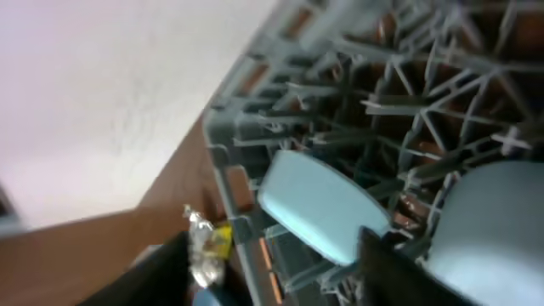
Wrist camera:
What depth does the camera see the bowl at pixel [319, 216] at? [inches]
8.1 in

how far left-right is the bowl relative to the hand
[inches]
right by 1.4 in

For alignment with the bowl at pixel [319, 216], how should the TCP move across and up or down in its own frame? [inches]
right by 1.4 in / down by 2.3 in

